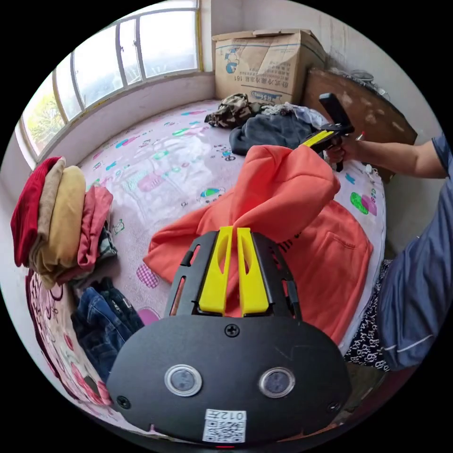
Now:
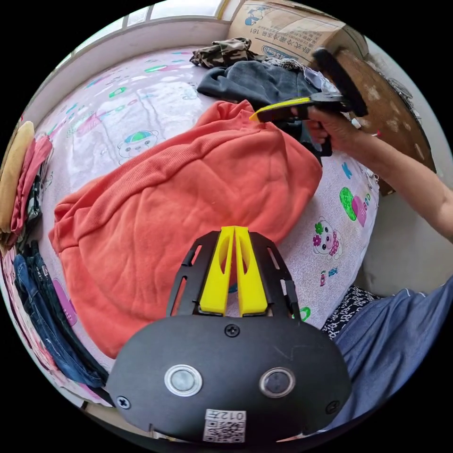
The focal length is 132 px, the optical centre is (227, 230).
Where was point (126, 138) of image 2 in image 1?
[201, 193]
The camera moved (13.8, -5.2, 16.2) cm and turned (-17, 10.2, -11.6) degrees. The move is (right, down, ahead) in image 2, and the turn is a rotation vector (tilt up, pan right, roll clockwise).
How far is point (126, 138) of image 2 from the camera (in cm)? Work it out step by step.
Same point in image 1: (201, 193)
Lens distortion: too large to triangulate
Depth by eye ≈ 24.9 cm
